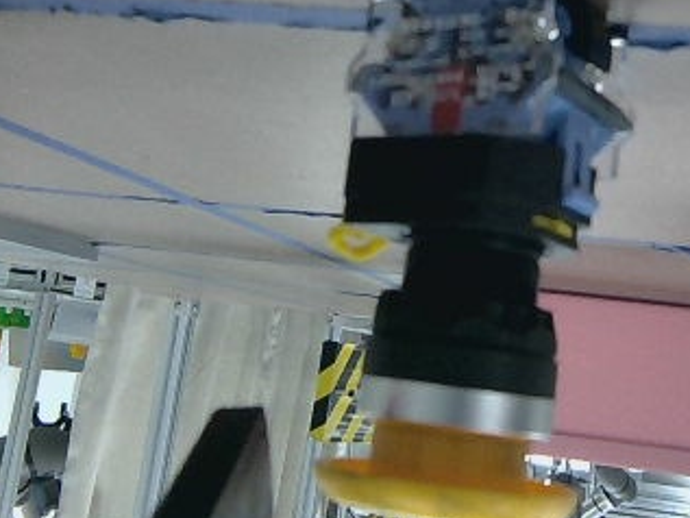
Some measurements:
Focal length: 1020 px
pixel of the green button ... no green button in this image
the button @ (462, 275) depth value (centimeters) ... 15.4
